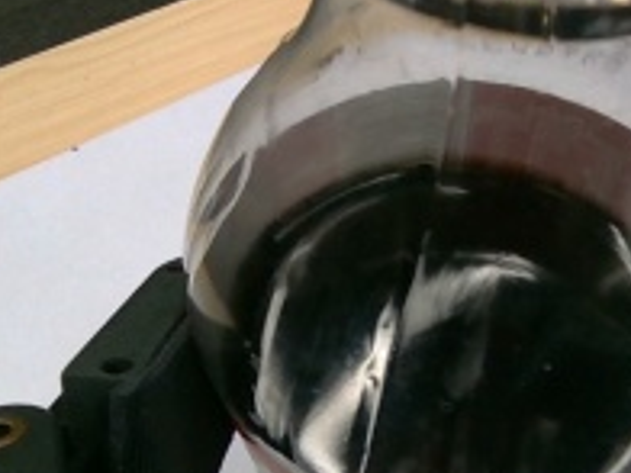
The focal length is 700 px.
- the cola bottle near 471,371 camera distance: 67 mm
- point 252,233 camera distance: 77 mm
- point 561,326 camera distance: 66 mm
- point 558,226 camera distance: 65 mm
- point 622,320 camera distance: 66 mm
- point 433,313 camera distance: 67 mm
